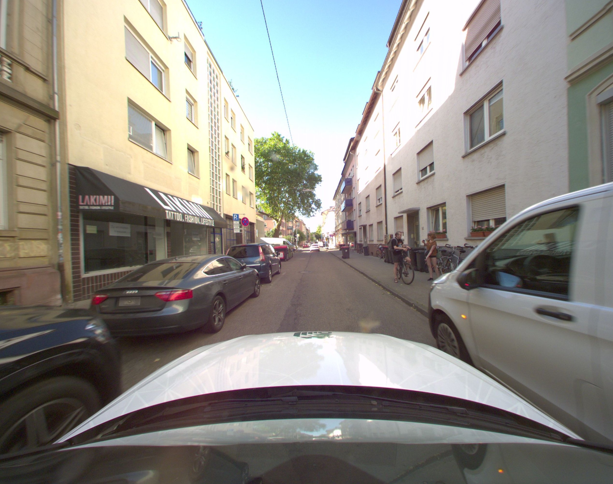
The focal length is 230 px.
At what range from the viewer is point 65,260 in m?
5.96

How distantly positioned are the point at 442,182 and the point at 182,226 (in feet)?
45.5

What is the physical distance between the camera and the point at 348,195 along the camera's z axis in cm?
3512

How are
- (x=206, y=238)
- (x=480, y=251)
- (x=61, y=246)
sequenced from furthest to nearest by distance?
(x=206, y=238) → (x=61, y=246) → (x=480, y=251)

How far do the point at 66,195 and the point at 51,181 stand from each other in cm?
43

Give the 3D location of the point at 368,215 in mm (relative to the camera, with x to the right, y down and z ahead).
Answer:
(5875, -2527, 22277)

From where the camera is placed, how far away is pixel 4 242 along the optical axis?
4957mm

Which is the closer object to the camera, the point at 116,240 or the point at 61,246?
the point at 61,246

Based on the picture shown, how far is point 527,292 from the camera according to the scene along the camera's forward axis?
1641mm

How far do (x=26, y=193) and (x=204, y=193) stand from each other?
8.67 metres

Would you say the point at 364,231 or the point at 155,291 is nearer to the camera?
the point at 155,291

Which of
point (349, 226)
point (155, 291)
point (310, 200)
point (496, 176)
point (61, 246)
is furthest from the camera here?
point (310, 200)

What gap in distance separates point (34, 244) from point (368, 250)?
21.1 m

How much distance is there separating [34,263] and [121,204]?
2152mm

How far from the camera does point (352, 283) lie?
8767 mm

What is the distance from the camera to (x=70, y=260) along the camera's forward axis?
20.3 ft

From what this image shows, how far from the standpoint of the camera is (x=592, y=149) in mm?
4245

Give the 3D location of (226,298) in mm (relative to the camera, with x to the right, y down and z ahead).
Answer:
(-1608, 1123, 4726)

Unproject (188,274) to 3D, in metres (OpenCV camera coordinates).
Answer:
(-1.91, 0.53, 3.83)

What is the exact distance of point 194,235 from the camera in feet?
41.2

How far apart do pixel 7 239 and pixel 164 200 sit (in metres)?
4.29

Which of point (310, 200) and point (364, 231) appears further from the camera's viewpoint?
point (310, 200)

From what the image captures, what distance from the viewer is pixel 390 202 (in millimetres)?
15527
